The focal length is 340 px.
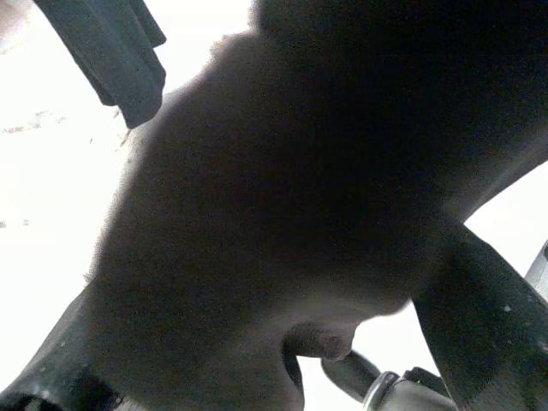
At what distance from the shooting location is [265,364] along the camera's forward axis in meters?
0.07

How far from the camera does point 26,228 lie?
2.769 feet

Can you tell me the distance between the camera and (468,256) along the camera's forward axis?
0.07 meters

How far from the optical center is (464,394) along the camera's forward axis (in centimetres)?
6.5

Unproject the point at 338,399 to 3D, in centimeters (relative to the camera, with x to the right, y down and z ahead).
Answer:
(11.1, 32.8, 58.4)

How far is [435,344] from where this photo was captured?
0.243ft

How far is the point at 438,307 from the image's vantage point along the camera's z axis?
7.2cm

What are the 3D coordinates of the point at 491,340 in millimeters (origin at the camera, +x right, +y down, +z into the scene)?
(37, 23, 58)

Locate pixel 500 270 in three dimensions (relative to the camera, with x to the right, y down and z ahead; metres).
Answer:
(0.044, 0.012, 0.066)

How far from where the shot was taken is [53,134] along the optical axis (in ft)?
3.06

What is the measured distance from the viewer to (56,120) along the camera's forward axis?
94.5cm

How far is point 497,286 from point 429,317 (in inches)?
0.71

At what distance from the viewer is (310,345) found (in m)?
0.08
